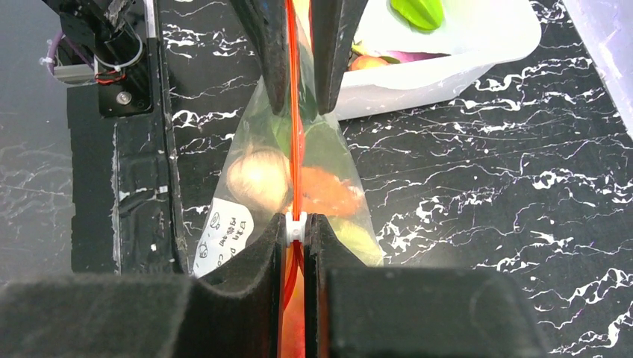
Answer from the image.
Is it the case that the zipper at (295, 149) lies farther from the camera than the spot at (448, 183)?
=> Nope
